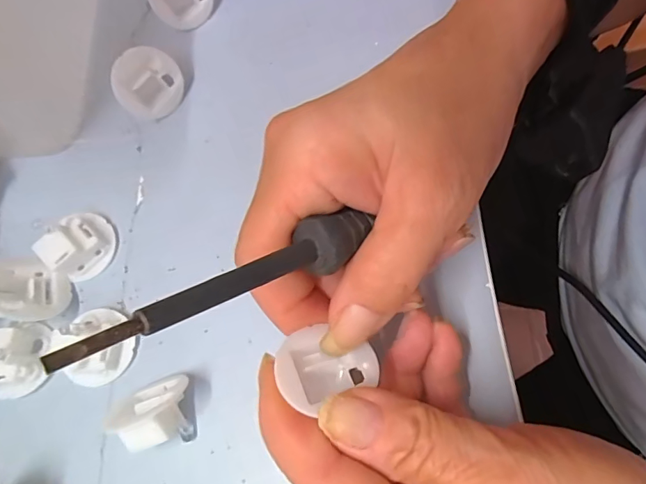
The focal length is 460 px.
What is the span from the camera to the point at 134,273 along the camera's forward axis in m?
0.231

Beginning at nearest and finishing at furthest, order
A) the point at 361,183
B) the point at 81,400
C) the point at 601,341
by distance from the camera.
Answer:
the point at 361,183 < the point at 81,400 < the point at 601,341

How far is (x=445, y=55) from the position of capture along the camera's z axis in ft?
0.461

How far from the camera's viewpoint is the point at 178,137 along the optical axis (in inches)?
9.86

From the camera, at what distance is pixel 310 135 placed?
0.132 m

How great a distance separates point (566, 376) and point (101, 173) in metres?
0.382

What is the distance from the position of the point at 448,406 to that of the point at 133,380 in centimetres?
13.6

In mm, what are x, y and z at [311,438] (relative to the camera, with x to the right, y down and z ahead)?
(-2, 56, 131)

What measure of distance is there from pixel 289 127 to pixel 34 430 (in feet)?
0.580

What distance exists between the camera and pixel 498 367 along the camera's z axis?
0.181 meters

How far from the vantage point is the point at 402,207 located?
0.438 feet

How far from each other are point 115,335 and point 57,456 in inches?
5.81

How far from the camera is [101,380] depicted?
0.697ft

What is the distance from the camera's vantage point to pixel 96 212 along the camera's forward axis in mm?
244

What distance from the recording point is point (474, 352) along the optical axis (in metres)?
0.188

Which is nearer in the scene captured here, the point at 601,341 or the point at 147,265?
the point at 147,265

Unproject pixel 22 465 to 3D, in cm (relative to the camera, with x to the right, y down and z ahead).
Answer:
(-12.1, 9.3, 20.9)

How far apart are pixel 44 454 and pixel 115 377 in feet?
0.133

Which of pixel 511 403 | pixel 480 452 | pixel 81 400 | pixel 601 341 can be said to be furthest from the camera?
pixel 601 341

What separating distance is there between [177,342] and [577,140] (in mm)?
193

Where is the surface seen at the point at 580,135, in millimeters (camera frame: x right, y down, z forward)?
(106, -44, 175)

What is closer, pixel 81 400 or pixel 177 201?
pixel 81 400
